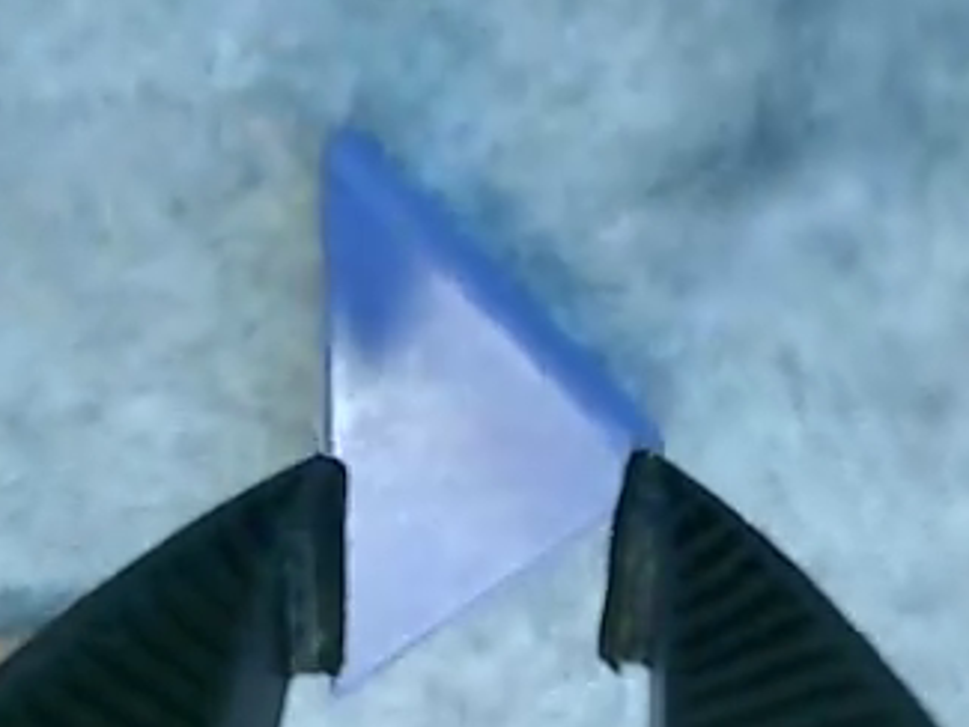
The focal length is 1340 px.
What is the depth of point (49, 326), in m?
0.146
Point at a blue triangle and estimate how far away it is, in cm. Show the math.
Location: (484, 436)
Opposite edges: (327, 410), (621, 392)
Size in pixels = √((621 - 327)² + (410 - 392)²) = 295 px
Actual size ≈ 3.0 cm
Distance from the camera = focal length · actual size / size in pixels = 1340 · 3.0 / 295 = 13.6 cm
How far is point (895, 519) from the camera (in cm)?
14.2
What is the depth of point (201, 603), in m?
0.104
